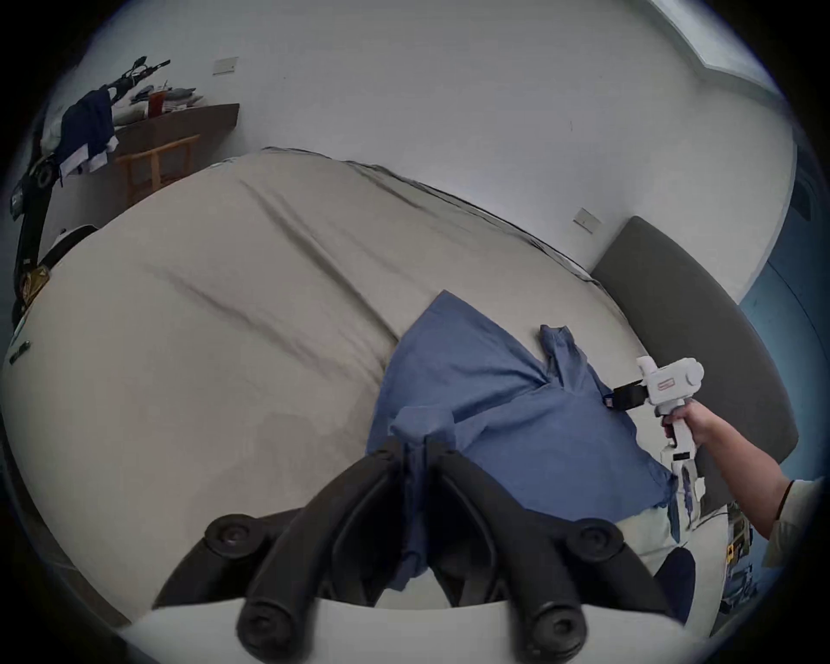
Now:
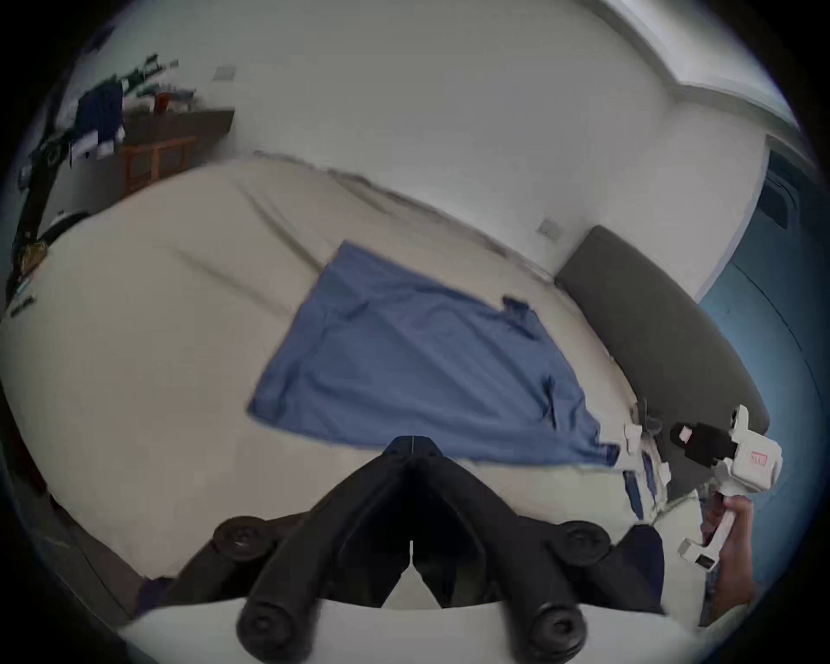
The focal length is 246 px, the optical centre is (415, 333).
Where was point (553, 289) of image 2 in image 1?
[593, 287]
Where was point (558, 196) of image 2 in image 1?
[594, 185]
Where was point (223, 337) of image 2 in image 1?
[235, 403]
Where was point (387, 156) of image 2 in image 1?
[411, 144]
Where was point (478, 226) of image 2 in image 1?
[512, 218]
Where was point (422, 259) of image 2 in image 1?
[465, 263]
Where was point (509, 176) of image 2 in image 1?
[543, 163]
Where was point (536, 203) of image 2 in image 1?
[572, 193]
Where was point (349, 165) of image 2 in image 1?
[370, 156]
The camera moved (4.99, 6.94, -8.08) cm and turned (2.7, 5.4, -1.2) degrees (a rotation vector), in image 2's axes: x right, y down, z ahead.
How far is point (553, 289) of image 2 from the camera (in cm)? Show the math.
Same point in image 1: (593, 287)
Lens distortion: too large to triangulate
Estimated depth ≈ 121.4 cm
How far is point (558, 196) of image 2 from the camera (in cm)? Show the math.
Same point in image 1: (594, 185)
Lens distortion: too large to triangulate
Estimated depth ≈ 112.6 cm
